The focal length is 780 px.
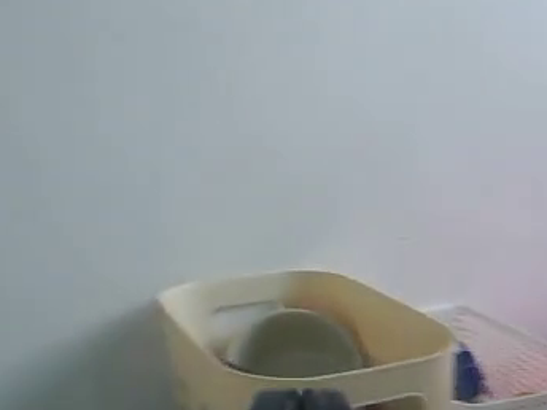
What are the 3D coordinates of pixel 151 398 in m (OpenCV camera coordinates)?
(-0.107, 0.171, 0.691)

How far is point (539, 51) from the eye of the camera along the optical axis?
0.748 m

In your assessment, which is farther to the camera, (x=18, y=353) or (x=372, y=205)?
(x=372, y=205)

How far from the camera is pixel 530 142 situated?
76.5 centimetres

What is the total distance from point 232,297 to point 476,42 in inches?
12.75

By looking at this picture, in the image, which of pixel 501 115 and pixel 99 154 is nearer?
pixel 99 154

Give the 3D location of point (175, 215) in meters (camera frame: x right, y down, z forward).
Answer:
(-0.083, 0.009, 0.665)

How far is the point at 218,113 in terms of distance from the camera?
0.659 meters

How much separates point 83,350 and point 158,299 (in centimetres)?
7.4

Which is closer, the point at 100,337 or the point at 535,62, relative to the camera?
the point at 100,337

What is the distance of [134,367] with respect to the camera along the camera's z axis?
0.680 metres

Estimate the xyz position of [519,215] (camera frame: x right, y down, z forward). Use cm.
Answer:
(24.7, 1.0, 77.9)

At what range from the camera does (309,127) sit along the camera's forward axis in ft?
2.255

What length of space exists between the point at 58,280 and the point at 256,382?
239 mm

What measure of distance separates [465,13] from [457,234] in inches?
8.16

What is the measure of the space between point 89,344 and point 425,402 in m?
0.297

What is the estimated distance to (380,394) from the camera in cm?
49.3

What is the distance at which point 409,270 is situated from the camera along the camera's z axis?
75.1cm

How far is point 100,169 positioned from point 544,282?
46.7cm

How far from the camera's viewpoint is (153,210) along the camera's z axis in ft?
2.158

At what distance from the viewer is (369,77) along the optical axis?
69.6 cm
